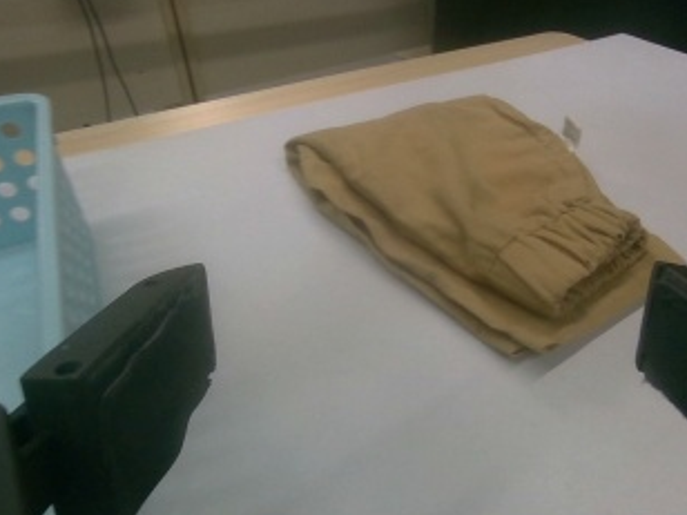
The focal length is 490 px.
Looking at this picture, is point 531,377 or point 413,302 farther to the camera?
point 413,302

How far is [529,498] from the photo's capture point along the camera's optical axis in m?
0.177

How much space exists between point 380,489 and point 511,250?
4.96 inches

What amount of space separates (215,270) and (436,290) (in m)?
0.124

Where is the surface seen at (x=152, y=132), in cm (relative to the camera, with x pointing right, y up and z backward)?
(-17.2, 11.3, -44.9)

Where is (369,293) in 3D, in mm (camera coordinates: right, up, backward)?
(14, -19, -260)

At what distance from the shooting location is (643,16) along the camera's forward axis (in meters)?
0.967

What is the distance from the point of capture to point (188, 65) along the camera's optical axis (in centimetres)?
141.7

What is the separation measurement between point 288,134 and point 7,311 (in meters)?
0.226

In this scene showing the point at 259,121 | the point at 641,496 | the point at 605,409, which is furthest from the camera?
the point at 259,121

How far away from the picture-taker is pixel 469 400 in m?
0.210

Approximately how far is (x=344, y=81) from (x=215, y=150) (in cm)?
21.3

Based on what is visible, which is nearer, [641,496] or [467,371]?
[641,496]

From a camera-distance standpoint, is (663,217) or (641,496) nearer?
(641,496)

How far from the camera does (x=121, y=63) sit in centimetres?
131.0

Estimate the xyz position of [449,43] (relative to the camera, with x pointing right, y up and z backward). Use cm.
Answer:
(34.1, 68.7, -152.4)

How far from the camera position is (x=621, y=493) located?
6.95 inches

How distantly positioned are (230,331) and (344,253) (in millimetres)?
80

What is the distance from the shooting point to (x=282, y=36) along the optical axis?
149.1cm

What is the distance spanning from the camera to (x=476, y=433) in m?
0.198

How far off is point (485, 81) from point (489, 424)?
37.2 centimetres

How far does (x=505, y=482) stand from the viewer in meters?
0.182

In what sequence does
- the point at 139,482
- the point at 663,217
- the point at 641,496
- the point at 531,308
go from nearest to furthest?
the point at 139,482 < the point at 641,496 < the point at 531,308 < the point at 663,217
